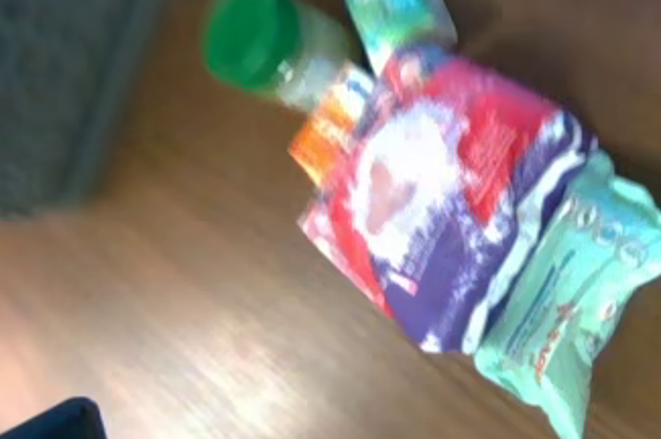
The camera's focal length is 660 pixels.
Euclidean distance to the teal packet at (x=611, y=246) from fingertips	21.2 cm
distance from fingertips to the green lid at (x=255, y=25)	35.0 cm
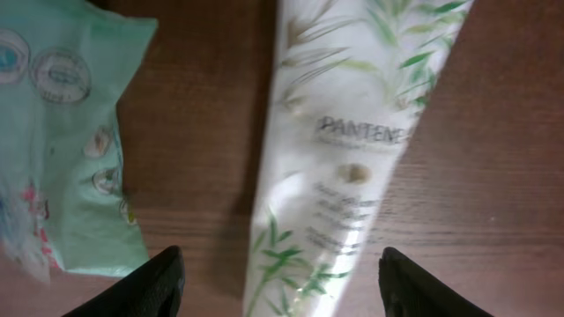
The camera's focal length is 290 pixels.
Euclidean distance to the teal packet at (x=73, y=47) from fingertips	8.8 cm
